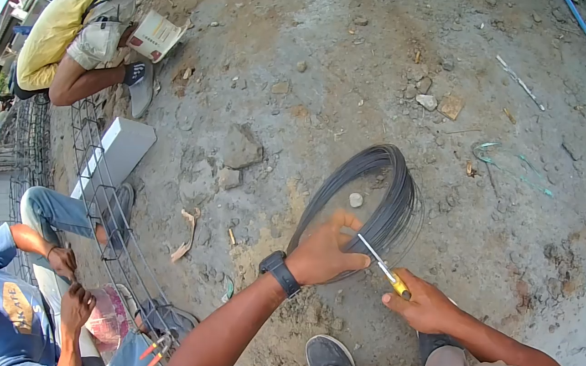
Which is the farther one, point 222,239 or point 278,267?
point 222,239

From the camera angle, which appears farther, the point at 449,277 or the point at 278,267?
the point at 449,277

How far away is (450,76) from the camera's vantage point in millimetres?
637

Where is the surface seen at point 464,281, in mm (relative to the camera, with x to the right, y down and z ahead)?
(380, 218, 512)

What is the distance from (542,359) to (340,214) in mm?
398

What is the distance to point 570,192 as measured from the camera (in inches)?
17.61

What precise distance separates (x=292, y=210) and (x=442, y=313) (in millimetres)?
474

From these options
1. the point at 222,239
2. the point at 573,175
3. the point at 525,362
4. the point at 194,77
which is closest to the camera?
the point at 525,362

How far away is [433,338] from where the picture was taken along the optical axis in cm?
46.1

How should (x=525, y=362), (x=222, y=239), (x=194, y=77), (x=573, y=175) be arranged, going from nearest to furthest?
(x=525, y=362) → (x=573, y=175) → (x=222, y=239) → (x=194, y=77)

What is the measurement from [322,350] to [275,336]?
15.8 centimetres

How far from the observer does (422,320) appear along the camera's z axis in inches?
12.97

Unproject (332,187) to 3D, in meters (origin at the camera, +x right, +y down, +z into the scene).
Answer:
(0.095, 0.012, 0.680)

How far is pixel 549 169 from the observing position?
483mm

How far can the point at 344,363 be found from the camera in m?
0.527

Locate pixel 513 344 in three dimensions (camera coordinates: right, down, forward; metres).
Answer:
(0.310, 0.230, 0.259)

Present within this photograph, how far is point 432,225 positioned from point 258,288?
425 mm

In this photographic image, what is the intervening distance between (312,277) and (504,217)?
1.580 ft

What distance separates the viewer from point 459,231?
0.543 meters

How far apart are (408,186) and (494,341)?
0.296m

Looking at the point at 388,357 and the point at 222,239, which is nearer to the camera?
the point at 388,357

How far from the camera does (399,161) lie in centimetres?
46.9

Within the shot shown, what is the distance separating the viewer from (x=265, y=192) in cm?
78.6
